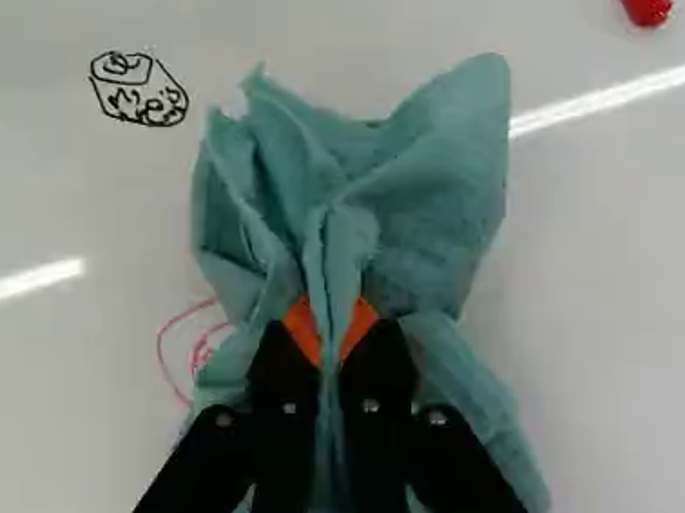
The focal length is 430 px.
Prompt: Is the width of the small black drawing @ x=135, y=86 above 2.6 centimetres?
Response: Yep

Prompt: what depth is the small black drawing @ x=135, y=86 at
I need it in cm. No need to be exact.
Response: ~27 centimetres

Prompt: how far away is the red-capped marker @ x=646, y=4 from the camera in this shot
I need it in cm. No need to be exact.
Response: ~24 centimetres

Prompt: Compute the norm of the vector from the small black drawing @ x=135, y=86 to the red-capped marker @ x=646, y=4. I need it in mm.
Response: ~308 millimetres

